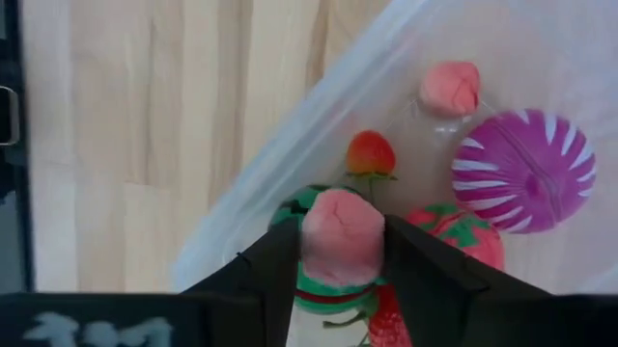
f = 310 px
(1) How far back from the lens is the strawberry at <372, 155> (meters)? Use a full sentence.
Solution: Relative to the camera, the strawberry at <372, 155> sits at a depth of 0.146 meters.
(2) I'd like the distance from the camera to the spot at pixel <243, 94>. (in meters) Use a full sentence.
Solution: From the lens, the spot at pixel <243, 94> is about 0.180 meters away.
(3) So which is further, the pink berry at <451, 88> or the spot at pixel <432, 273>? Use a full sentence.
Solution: Checking the pink berry at <451, 88> against the spot at pixel <432, 273>, the farther from the camera turns out to be the pink berry at <451, 88>.
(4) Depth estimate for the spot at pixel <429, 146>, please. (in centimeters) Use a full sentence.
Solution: The depth of the spot at pixel <429, 146> is 15.9 centimeters.
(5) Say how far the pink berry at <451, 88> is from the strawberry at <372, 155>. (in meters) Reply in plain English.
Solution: Straight-line distance, the pink berry at <451, 88> to the strawberry at <372, 155>: 0.047 meters.
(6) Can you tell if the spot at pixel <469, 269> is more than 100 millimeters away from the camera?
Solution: Nope
